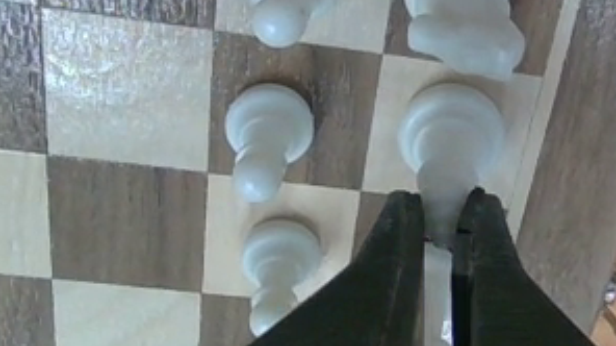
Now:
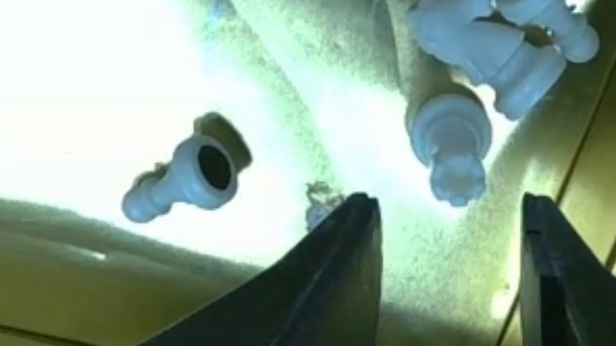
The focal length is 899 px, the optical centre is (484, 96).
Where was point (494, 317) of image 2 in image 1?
out of view
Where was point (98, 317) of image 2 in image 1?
out of view
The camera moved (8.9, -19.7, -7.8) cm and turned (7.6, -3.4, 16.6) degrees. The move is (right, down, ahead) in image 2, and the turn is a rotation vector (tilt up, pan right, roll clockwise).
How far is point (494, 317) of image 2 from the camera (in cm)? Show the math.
In image 1: out of view, so can't triangulate
Depth ≈ 21.5 cm
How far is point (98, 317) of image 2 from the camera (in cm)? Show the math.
In image 1: out of view, so can't triangulate
Depth ≈ 20.3 cm
